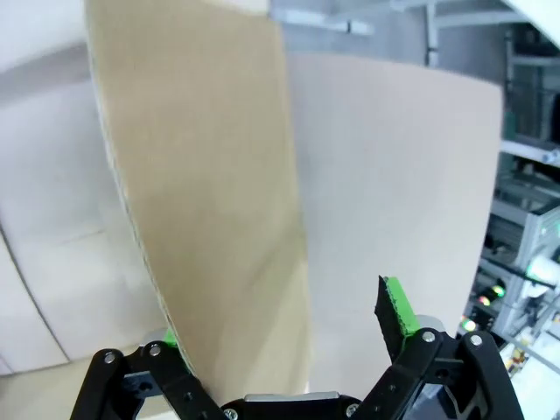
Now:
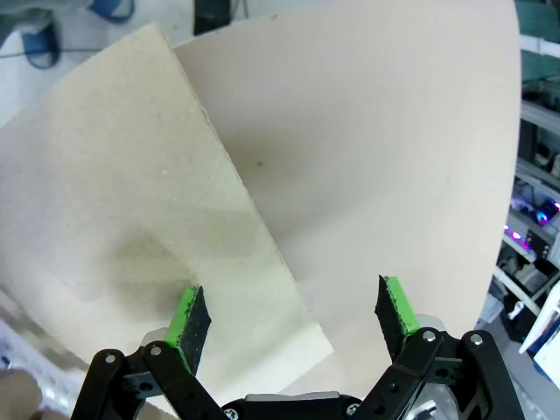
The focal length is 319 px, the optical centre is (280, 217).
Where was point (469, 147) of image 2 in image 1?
[467, 180]
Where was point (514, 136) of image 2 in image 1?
[492, 182]
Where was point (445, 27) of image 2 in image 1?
[465, 97]
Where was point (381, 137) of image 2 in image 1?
[426, 155]
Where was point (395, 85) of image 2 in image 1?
[438, 124]
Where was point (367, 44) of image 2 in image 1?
[429, 94]
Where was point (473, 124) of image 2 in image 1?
[471, 164]
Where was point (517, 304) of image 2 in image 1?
hidden
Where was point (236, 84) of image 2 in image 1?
[369, 91]
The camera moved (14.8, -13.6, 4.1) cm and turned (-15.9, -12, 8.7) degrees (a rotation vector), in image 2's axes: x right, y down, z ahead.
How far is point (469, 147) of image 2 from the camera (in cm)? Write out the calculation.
In image 1: (467, 180)
Lens distortion: too large to triangulate
Depth by eye ≈ 27.6 cm
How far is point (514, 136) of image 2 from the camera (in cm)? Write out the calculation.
In image 1: (492, 182)
Lens distortion: too large to triangulate
Depth by eye ≈ 29.2 cm
